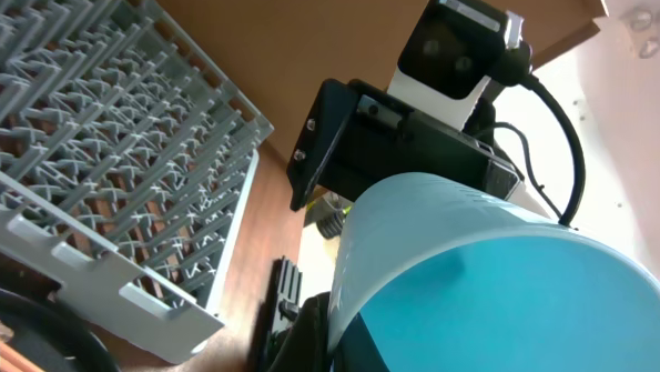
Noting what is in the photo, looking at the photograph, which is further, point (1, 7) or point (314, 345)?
point (1, 7)

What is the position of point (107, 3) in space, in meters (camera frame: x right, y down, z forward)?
(-0.382, -0.311, 0.614)

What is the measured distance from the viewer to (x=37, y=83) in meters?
0.41

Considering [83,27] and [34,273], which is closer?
[34,273]

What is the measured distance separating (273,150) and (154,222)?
0.49 metres

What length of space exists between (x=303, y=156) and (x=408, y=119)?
64 millimetres

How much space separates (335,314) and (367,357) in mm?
16

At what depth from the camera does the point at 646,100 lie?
228.1cm

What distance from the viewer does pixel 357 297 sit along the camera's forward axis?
2.93 inches

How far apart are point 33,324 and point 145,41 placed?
53.6cm

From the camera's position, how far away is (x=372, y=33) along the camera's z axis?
78.4 cm

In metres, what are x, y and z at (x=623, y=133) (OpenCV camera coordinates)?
(1.946, -0.345, 2.348)

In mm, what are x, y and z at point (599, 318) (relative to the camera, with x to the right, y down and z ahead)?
(78, 38, 102)

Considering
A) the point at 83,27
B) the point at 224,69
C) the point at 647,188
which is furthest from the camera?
the point at 647,188

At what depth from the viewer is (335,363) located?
7.0cm

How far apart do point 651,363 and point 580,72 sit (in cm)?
294.2

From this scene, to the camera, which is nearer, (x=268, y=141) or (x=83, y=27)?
(x=83, y=27)

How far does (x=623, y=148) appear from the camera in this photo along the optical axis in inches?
92.54

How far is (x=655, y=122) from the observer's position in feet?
7.37

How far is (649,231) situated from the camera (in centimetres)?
229.4

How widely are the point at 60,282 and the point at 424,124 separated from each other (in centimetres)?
36.7

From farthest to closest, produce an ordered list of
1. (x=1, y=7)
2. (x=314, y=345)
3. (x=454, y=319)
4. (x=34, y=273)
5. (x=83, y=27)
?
1. (x=83, y=27)
2. (x=1, y=7)
3. (x=34, y=273)
4. (x=454, y=319)
5. (x=314, y=345)

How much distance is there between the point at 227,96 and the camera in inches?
29.02
